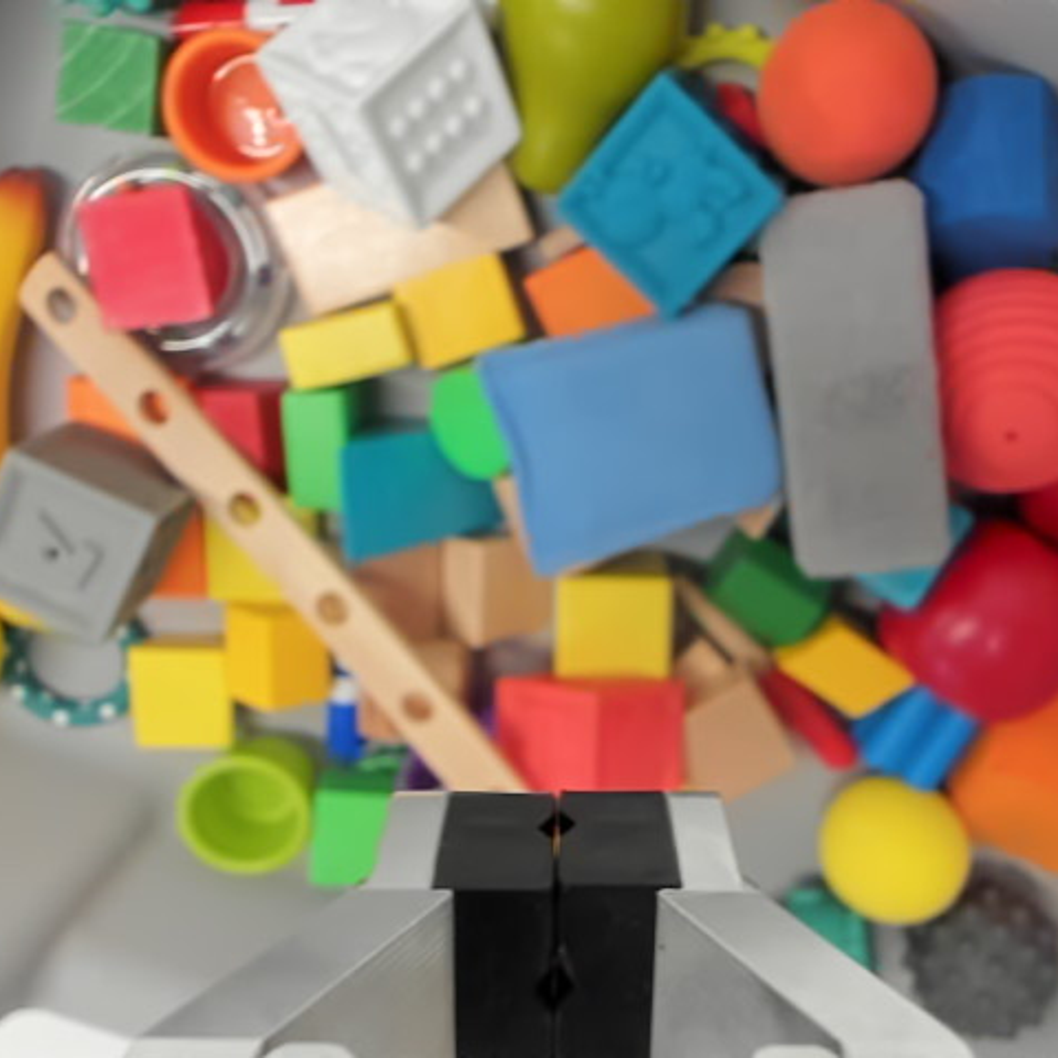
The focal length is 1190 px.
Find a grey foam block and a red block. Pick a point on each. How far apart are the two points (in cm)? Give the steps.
Grey foam block: at (845, 252), depth ~ 36.8 cm
Red block: at (587, 737), depth ~ 41.1 cm
Gap across the image ~ 17.7 cm
Depth gap = 41.1 - 36.8 = 4.3 cm
Distance = sqrt(gap across the image**2 + depth gap**2) = sqrt(17.7**2 + 4.3**2) = 18.2 cm
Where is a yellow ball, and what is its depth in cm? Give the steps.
Pixel: (895, 849)
Opposite edges: (819, 828), (966, 877)
Size in the image = sqrt((966 - 819)**2 + (877 - 828)**2) = 155 px
Actual size ~ 5.8 cm
Distance = focal length * actual size / size in the image = 1190 * 5.8 / 155 = 44.5 cm
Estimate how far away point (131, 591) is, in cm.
41.4
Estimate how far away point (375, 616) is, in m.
0.418
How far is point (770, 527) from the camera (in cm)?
45.8
